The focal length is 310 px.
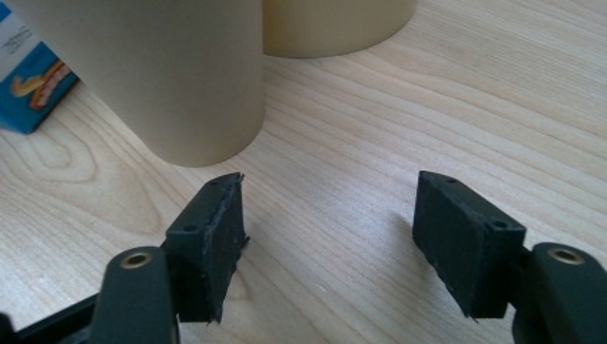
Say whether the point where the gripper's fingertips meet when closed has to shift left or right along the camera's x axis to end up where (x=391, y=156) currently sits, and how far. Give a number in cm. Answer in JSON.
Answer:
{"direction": "right", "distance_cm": 2.7}

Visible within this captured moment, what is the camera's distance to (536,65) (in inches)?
5.98

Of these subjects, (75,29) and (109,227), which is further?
(109,227)

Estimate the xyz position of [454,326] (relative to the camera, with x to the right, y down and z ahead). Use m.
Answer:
(0.046, 0.047, 0.093)

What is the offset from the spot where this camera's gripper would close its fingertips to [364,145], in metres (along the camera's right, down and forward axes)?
(0.016, -0.017, 0.015)

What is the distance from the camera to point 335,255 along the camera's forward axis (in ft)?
0.342

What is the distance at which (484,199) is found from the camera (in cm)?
7.2

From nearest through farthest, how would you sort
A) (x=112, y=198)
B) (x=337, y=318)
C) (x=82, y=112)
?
(x=337, y=318)
(x=112, y=198)
(x=82, y=112)

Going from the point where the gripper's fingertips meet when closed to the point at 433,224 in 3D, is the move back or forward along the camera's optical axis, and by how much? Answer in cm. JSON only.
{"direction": "back", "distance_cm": 3.1}

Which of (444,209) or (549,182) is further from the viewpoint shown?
(549,182)

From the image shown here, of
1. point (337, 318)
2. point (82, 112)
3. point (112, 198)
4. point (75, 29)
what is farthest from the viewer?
point (82, 112)

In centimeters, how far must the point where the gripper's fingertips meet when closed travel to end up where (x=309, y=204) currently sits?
0.8

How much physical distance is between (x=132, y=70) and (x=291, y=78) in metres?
0.082

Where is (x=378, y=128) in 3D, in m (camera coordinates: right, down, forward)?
(0.032, -0.018, 0.132)

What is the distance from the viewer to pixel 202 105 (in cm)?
9.5

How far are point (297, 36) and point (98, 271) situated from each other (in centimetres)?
12.3

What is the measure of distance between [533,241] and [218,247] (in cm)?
10.6

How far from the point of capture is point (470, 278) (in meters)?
0.066

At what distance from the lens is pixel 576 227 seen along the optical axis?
109 millimetres

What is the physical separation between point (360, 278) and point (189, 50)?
0.083 metres

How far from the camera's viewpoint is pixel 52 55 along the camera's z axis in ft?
0.422

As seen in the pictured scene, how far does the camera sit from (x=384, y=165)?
0.402 ft

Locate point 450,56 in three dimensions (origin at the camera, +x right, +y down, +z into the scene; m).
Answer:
(0.074, -0.058, 0.155)

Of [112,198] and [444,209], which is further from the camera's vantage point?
[112,198]

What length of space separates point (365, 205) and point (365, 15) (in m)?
0.088

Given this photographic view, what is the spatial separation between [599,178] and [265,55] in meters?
0.151

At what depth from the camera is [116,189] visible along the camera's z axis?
0.384ft
